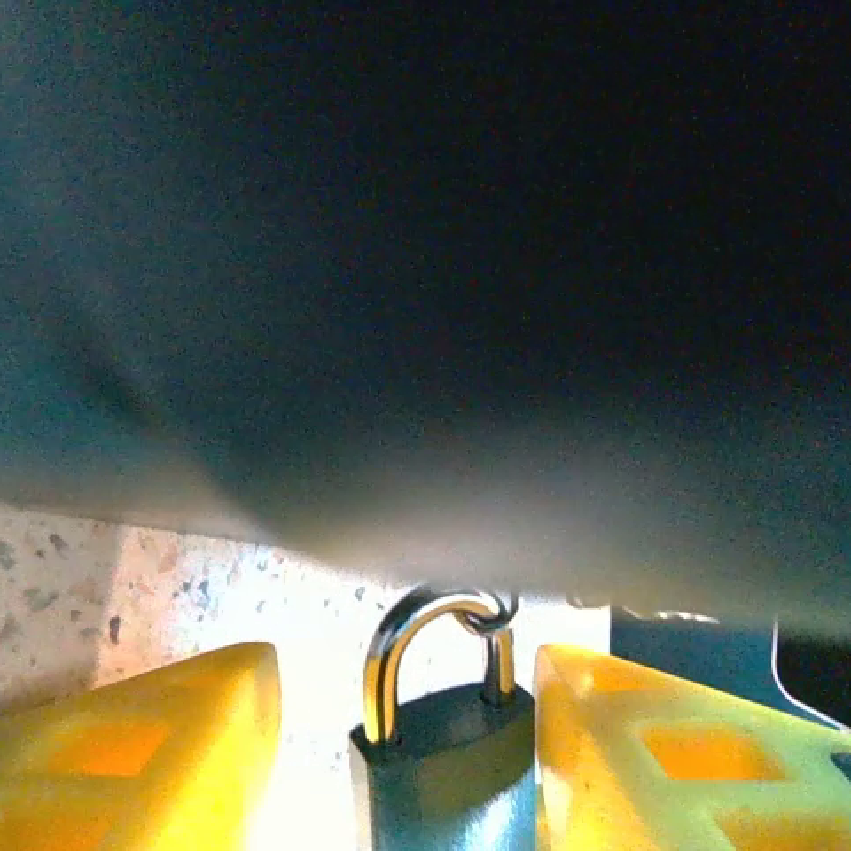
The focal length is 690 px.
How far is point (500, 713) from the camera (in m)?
0.090
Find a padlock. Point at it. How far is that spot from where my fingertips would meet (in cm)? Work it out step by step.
Where the fingertips would meet: pixel (404, 678), depth: about 9.3 cm
Padlock: pixel (444, 775), depth: about 8.4 cm
Ahead = object depth - fingertip depth = 8.4 - 9.3 = -0.9 cm
Right of the fingertips: about 0.5 cm
Down from the fingertips: about 0.9 cm
Straight-line distance = sqrt(ahead^2 + right^2 + down^2) = sqrt((-0.9)^2 + 0.5^2 + 0.9^2) = 1.4 cm
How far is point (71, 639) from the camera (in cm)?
8.3
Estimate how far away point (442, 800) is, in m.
0.084
